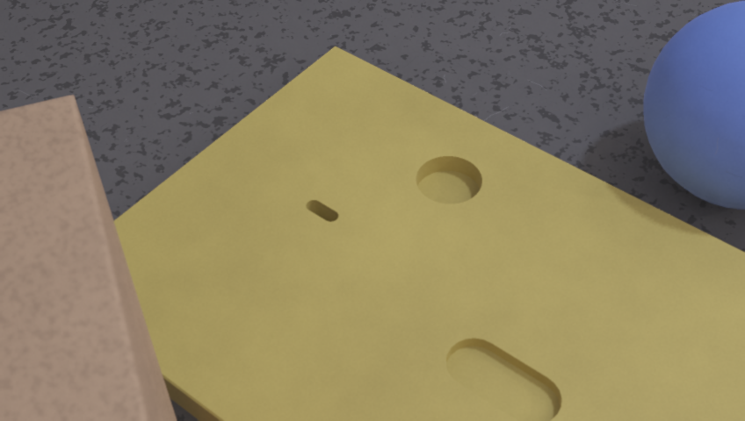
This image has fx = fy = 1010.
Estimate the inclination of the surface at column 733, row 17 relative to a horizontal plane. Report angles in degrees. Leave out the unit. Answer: 23
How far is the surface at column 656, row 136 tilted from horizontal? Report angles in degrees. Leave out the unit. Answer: 83
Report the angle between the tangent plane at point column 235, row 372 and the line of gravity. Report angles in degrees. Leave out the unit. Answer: 90
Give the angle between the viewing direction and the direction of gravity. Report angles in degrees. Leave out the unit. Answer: 42
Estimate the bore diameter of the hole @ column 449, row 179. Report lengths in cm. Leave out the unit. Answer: 2
